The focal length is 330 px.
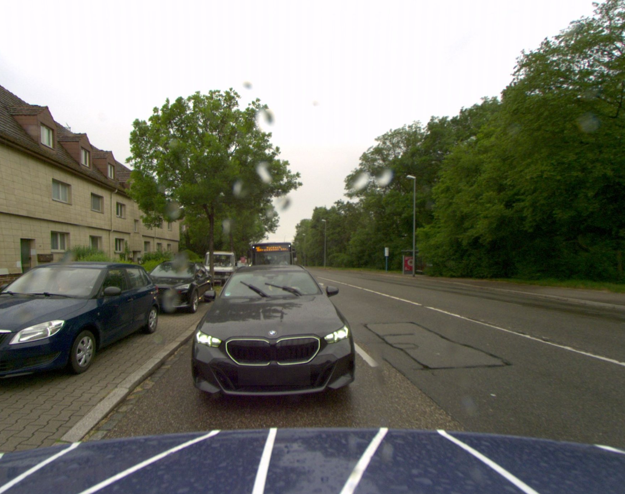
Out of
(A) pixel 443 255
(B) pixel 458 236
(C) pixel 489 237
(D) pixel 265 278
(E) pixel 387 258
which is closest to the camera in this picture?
(D) pixel 265 278

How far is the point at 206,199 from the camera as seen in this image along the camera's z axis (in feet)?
41.3

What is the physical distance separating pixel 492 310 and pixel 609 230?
11586mm

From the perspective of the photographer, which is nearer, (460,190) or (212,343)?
(212,343)

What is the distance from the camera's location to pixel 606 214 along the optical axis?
690 inches

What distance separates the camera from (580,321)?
9.44 meters

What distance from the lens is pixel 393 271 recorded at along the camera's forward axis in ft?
154

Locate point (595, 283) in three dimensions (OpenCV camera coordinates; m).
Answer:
(15.63, 2.13, 20.39)

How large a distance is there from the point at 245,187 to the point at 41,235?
1046cm

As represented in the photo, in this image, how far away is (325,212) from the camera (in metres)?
74.2

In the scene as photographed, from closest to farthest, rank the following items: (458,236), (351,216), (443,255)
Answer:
(458,236) < (443,255) < (351,216)

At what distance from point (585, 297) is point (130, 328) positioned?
18.1 m

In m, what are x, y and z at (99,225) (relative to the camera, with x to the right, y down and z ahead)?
(-13.74, -1.39, 19.53)

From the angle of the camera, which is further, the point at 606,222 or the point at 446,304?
the point at 606,222

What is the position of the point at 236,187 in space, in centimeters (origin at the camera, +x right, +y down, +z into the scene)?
(-304, -230, 1255)

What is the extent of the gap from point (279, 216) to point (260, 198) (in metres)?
25.2

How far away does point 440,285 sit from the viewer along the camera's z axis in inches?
920

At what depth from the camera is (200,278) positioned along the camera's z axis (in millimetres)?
9687

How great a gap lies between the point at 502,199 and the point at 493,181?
4.74ft

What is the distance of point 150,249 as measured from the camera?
1165 inches

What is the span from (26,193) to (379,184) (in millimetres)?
46583

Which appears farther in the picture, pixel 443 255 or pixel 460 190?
pixel 443 255

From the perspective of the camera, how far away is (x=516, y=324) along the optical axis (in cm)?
846
